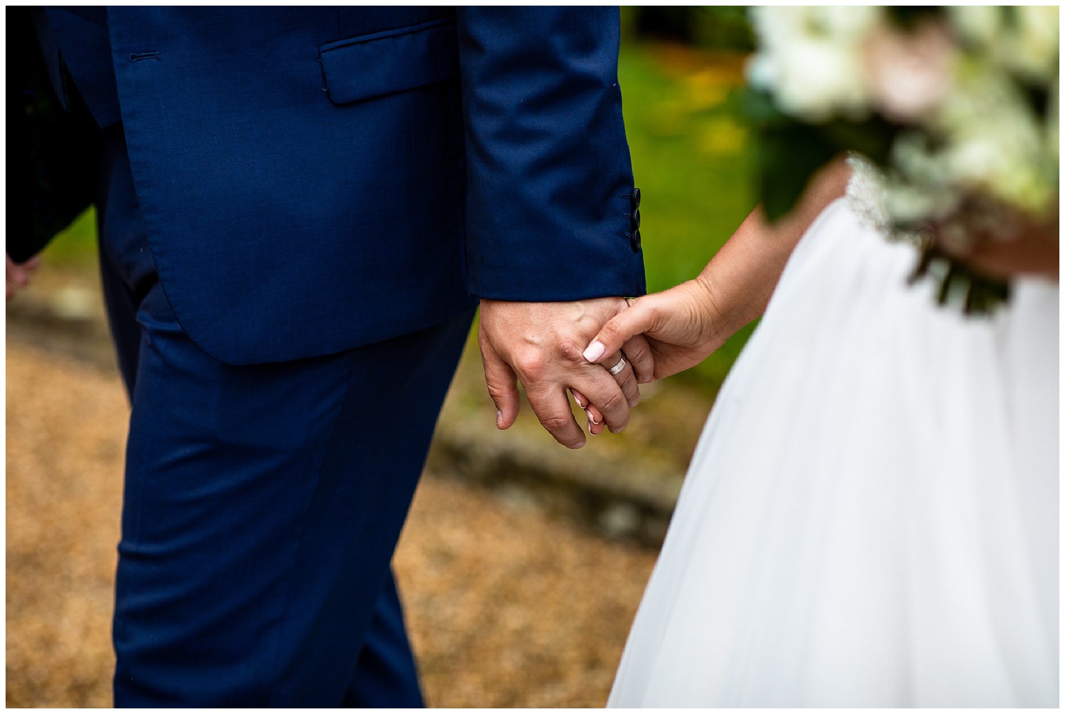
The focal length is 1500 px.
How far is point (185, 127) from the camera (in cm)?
92.5
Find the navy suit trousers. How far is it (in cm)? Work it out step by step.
Location: (259, 501)
Edges: (118, 130), (306, 701)
Apparent span = √((306 - 118)² + (701 - 130)²) = 601 px
Actual span ≈ 40.7 cm
Depth = focal length · actual span / apparent span = 1500 · 40.7 / 601 = 101.6 cm
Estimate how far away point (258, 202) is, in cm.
93.7
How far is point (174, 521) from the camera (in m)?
0.995
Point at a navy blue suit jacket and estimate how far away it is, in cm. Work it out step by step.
Location: (361, 164)
Edges: (97, 122), (629, 181)
Apparent span = √((629 - 97)² + (181 - 122)²) = 535 px
Actual span ≈ 33.5 cm
Depth = focal length · actual span / apparent span = 1500 · 33.5 / 535 = 93.9 cm
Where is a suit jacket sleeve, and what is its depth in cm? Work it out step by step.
Location: (545, 154)
Edges: (533, 8), (560, 299)
Apparent span = √((560 - 533)² + (299 - 8)²) = 292 px
Actual span ≈ 17.9 cm
Depth = focal length · actual span / apparent span = 1500 · 17.9 / 292 = 92.0 cm
